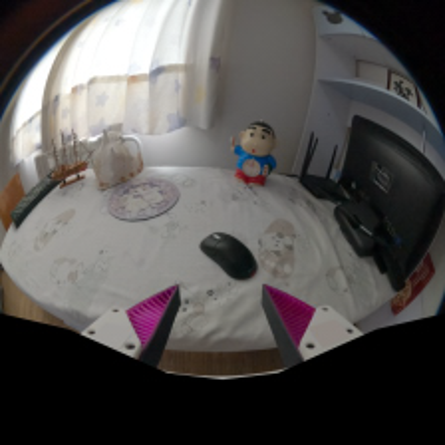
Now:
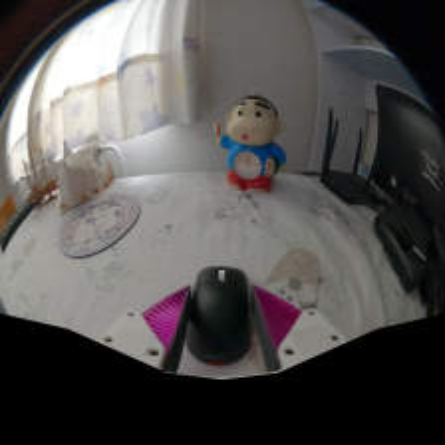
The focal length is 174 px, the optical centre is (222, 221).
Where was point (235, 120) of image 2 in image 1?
[247, 138]
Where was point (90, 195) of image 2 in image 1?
[127, 177]
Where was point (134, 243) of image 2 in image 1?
[183, 211]
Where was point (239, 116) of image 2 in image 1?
[250, 136]
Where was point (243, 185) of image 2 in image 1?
[246, 180]
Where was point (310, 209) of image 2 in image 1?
[290, 199]
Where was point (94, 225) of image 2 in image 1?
[143, 199]
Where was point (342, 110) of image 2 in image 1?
[325, 126]
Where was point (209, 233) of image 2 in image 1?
[230, 207]
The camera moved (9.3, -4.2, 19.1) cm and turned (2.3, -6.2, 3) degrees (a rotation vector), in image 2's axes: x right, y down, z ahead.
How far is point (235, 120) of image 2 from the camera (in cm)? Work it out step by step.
Same point in image 1: (247, 138)
Lens distortion: too large to triangulate
Depth by eye ≈ 30.1 cm
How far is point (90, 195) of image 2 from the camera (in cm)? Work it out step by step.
Same point in image 1: (127, 177)
Lens distortion: too large to triangulate
Depth by eye ≈ 38.0 cm
